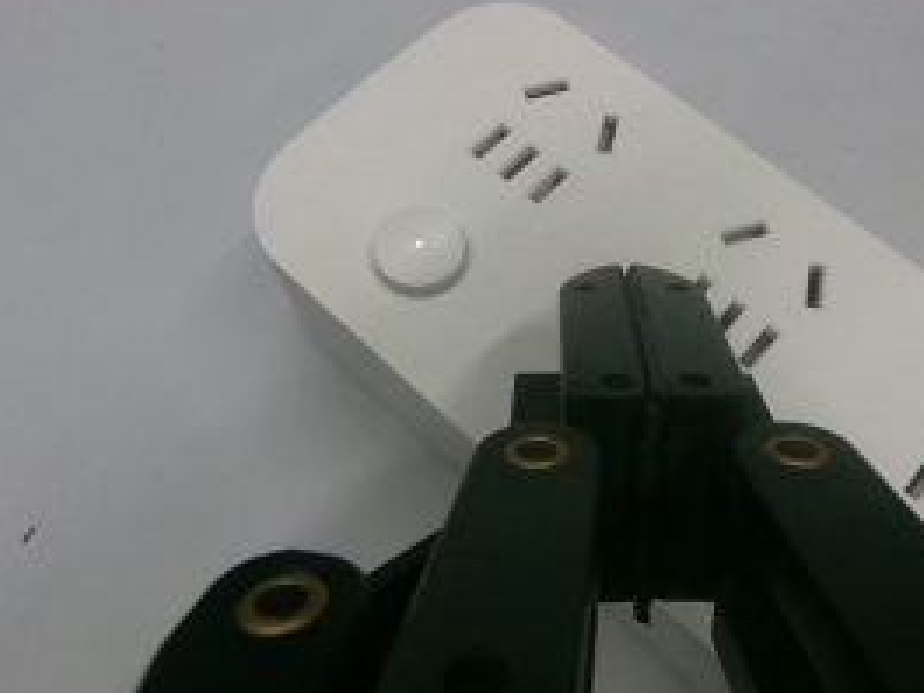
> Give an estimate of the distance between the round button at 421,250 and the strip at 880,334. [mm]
71 mm
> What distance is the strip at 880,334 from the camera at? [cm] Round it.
12 cm
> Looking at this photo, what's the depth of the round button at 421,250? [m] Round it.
0.12 m
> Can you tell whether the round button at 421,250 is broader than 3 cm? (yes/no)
No
